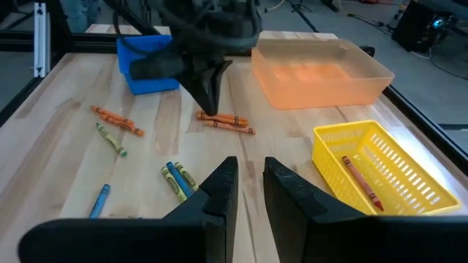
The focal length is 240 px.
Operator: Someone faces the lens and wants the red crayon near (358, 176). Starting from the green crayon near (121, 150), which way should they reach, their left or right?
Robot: Left.
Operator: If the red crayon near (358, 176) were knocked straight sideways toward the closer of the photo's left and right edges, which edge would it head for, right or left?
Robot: Right.
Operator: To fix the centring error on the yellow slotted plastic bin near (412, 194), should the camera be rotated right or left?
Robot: Right.
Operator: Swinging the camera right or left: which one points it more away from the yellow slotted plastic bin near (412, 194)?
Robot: Left.
